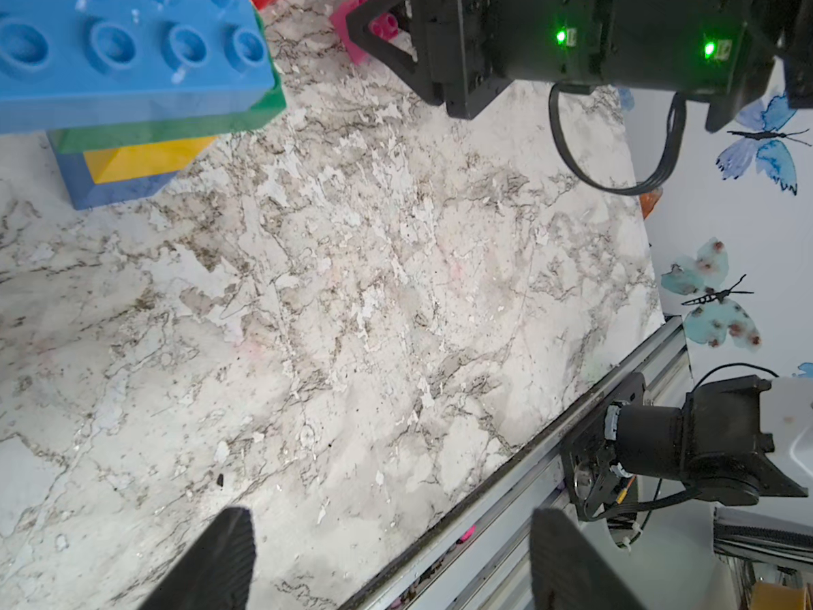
If I'm looking through this camera, how far away is the light-blue brick near (102, 32)? (in m) Round it. Just the number.
0.10
Along the gripper frame's vertical axis, how far is the light-blue brick near (102, 32) from where the gripper points? (in m) Round it. Just the number. Positive means up.
0.09
Is the light-blue brick near (102, 32) left or right of the robot hand?
left
